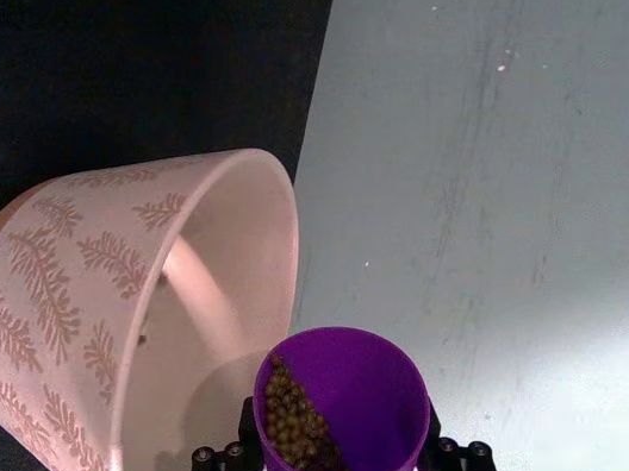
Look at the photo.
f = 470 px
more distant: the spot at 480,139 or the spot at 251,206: the spot at 480,139
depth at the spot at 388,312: 0.70 m
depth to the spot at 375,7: 0.75 m
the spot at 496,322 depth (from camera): 0.66 m
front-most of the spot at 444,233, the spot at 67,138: the spot at 67,138
